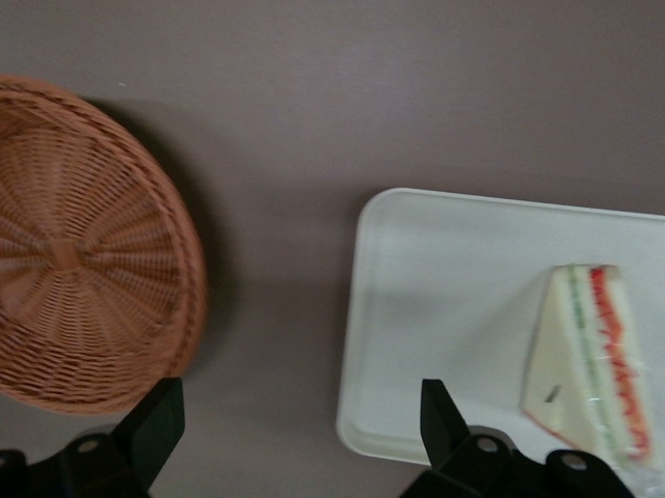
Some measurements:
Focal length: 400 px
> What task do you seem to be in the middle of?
I seem to be moving a sandwich between a white tray and a wicker basket, though which way isn't clear.
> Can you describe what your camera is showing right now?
A round reddish-brown wicker basket sits on the left of a grey-brown surface, a white tray holding a wedge-shaped sandwich is on the right, and black gripper parts show along the bottom edge.
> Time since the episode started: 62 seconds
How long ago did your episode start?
62 seconds ago
> Work out how far the tray near (436, 301) is from the camera's viewpoint. Don't use digits.
three hundred fifty-three millimetres
